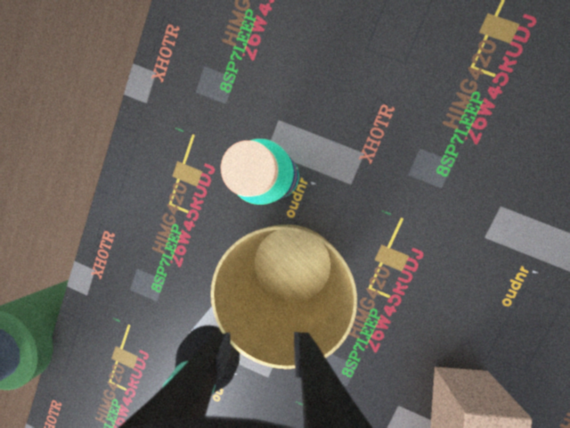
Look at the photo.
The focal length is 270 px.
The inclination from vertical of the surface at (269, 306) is 9 degrees.
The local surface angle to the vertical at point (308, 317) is 9 degrees.
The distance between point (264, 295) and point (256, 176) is 15 centimetres.
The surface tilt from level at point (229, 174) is 0 degrees.
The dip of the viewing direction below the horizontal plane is 82 degrees.
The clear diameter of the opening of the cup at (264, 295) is 9 centimetres.
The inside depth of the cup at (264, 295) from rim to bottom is 8 centimetres.
